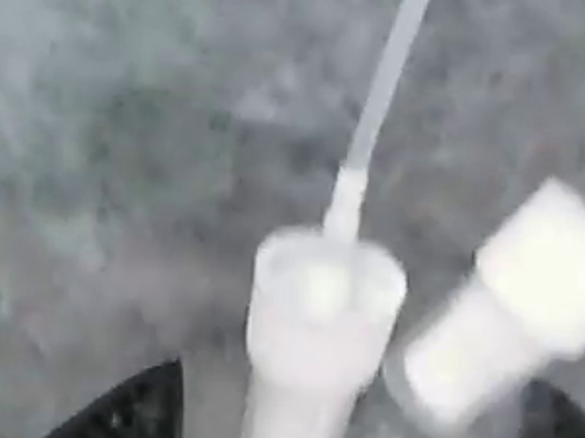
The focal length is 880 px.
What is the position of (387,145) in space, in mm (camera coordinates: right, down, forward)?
(15, -12, 139)

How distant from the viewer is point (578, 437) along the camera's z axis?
0.385 feet

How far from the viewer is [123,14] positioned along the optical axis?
130 mm

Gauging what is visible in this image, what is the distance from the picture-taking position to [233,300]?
15.0 cm

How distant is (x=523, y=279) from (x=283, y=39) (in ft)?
0.164

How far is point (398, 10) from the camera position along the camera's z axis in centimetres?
13.1

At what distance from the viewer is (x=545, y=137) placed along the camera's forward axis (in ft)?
0.457

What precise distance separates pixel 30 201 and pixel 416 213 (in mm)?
63

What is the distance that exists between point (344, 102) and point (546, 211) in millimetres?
35

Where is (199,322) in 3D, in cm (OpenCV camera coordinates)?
(-1.6, 1.8, 15.2)

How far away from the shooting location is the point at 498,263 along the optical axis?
0.423ft

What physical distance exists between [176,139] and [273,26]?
0.076 feet

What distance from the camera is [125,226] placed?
0.144m

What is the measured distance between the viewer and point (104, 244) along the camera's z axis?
0.145 meters

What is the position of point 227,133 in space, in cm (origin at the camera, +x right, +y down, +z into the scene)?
(-1.0, -1.3, 13.8)

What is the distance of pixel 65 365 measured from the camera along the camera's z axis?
0.155 meters

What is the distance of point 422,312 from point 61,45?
0.241 ft

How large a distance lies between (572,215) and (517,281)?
0.040 ft
